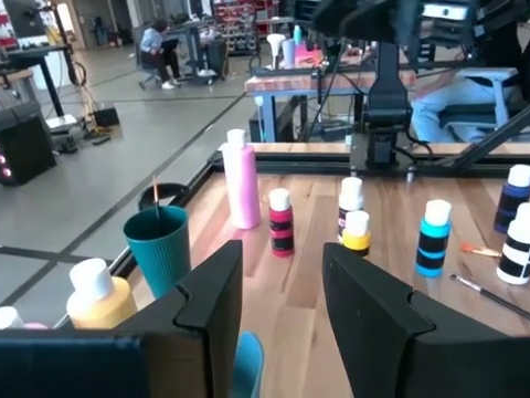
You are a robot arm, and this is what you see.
How far the fingers are from the small yellow bottle at <99, 303> (inches)? Don't use digits.

Nine inches.

Gripper needs to face the brush at <501, 302>. What's the shift across and up/down (inches)? Don't use digits.

Right by eleven inches, down by eight inches.

Would a 5 inches advance of the TCP along its approach vector fall short of the brush at <501, 302>?

Yes.

